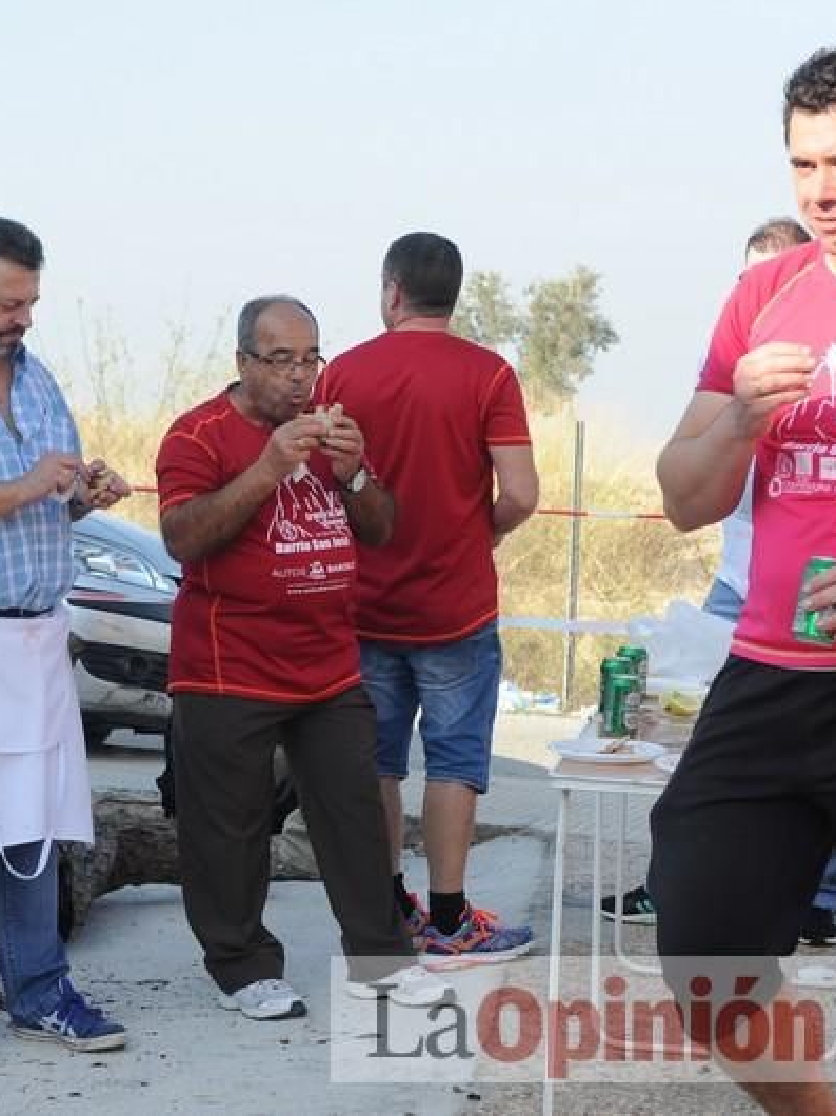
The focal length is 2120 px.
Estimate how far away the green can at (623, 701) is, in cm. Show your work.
Opposite edges: (625, 672), (616, 737)
Physical span: about 16.0 cm
Span in pixels = sqrt((625 - 616)^2 + (737 - 672)^2) = 66 px
Distance = focal length * physical span / span in pixels = 2120 * 16.0 / 66 = 513.9 cm
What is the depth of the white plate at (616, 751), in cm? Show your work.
Opposite edges: (552, 747), (662, 754)
Physical span: about 25.1 cm
Span in pixels = sqrt((662 - 552)^2 + (754 - 747)^2) = 110 px
Distance = focal length * physical span / span in pixels = 2120 * 25.1 / 110 = 483.7 cm
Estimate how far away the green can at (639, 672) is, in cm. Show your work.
Opposite edges: (641, 646), (638, 696)
Physical span: about 12.7 cm
Span in pixels = sqrt((641 - 638)^2 + (696 - 646)^2) = 50 px
Distance = focal length * physical span / span in pixels = 2120 * 12.7 / 50 = 538.5 cm
